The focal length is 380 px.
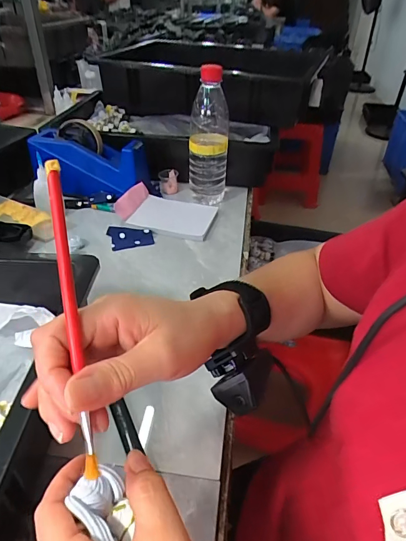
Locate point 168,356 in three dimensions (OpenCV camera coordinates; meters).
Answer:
(-0.019, 0.048, 0.213)

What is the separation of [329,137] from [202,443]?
2.365 meters

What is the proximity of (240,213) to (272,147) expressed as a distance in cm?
13.3

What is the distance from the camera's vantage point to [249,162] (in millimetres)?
675

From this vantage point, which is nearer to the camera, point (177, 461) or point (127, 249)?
point (177, 461)

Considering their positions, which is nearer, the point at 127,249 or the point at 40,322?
the point at 40,322

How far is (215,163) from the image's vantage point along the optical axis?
64.1 centimetres

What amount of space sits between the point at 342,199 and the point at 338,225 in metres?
0.179

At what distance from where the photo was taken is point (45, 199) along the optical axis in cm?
60.4

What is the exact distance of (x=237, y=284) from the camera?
30.9 centimetres

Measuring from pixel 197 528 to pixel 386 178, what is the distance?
2616mm

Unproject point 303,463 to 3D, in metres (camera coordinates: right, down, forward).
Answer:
(0.078, 0.149, 0.293)

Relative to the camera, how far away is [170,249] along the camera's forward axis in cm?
58.0

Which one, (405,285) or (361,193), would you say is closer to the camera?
(405,285)

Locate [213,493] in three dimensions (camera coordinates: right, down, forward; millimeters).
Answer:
(9, 181, 308)

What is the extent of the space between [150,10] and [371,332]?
109.2cm

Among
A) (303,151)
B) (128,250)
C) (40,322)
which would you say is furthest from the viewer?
(303,151)

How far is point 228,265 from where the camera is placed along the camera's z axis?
0.547 m

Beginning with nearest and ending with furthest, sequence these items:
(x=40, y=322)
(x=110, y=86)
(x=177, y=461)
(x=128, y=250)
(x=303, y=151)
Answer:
(x=177, y=461), (x=40, y=322), (x=128, y=250), (x=110, y=86), (x=303, y=151)

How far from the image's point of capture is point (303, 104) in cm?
74.6

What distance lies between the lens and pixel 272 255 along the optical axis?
94.9cm

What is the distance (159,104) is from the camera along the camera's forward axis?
0.825m

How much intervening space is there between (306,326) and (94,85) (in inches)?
30.58
